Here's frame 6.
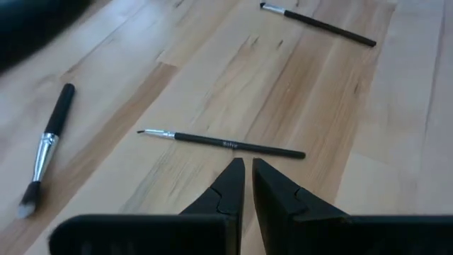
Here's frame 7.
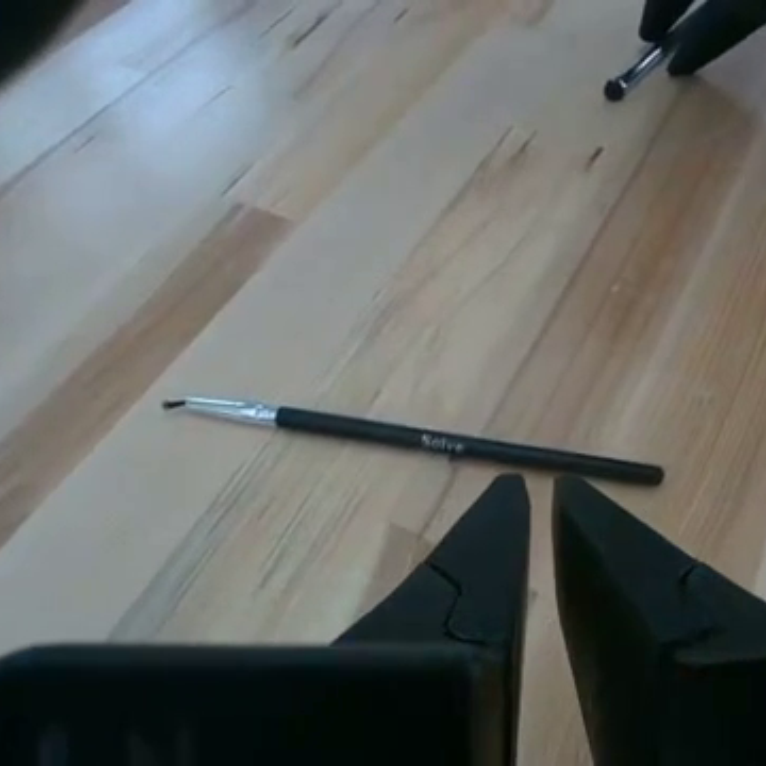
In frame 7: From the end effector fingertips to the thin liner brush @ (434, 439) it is 7.9 cm.
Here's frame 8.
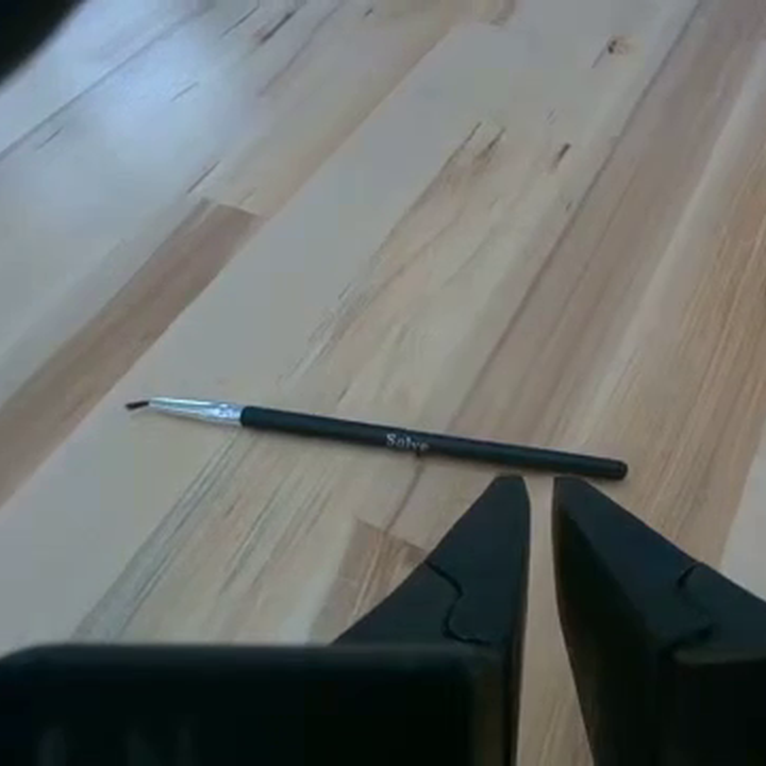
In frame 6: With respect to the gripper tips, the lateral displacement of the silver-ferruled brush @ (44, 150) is 17.3 cm left.
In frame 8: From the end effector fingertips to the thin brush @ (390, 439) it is 8.3 cm.
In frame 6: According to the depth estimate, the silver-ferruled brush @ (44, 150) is 20.1 cm from the camera.
